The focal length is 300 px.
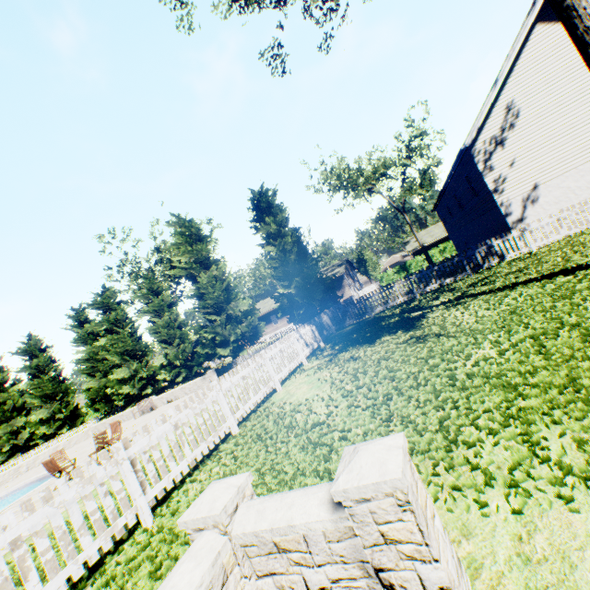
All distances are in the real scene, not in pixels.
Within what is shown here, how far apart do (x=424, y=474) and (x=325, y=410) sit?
3.24 metres

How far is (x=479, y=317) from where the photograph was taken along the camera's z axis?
7199 mm

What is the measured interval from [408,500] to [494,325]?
580 centimetres

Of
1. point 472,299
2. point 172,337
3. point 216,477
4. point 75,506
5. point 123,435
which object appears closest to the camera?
point 75,506

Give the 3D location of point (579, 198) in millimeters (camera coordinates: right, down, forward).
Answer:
(13060, -4424, 13547)

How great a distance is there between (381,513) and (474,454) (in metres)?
1.81

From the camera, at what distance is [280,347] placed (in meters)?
11.0

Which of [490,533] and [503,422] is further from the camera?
[503,422]

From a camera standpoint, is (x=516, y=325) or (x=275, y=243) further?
(x=275, y=243)

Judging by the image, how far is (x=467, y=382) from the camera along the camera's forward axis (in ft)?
14.4

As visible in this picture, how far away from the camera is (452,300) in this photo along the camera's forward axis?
11.1 m

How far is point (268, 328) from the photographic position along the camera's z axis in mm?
46188

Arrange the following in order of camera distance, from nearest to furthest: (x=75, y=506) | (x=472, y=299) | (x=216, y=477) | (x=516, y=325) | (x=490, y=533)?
1. (x=490, y=533)
2. (x=75, y=506)
3. (x=216, y=477)
4. (x=516, y=325)
5. (x=472, y=299)

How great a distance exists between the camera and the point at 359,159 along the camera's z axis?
3256 cm

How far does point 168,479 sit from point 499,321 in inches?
289

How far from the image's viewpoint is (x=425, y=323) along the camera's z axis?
9414mm

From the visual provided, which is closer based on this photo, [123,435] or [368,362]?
[368,362]

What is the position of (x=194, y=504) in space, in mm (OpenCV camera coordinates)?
(-786, 1648, 2318)

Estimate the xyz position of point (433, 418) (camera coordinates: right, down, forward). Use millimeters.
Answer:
(1833, 1626, 3898)

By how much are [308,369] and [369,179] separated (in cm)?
3267

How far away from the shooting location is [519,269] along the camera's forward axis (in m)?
10.4

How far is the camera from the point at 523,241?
13.4m

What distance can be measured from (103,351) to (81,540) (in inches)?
1150
